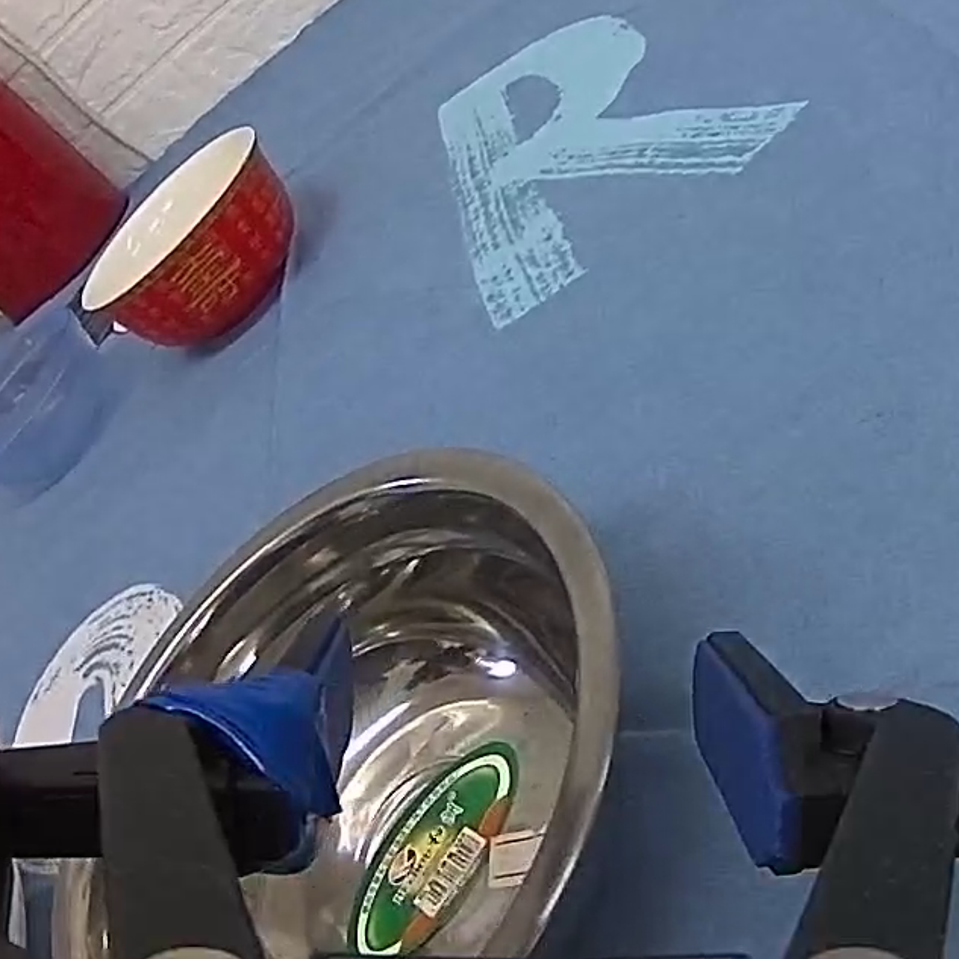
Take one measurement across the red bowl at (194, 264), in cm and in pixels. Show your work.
Physical size ~ 9.4 cm
Opposite edges: (124, 330), (278, 175)
Size in the image = sqrt((278 - 124)**2 + (330 - 175)**2) = 218 px
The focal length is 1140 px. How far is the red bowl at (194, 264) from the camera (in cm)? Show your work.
Distance = focal length * physical size / size in the image = 1140 * 9.4 / 218 = 49.2 cm
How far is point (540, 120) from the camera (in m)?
0.436
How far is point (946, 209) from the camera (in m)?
0.255
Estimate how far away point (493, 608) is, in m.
0.232
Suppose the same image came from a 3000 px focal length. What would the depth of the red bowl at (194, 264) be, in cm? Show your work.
Distance = focal length * physical size / size in the image = 3000 * 9.4 / 218 = 129.4 cm
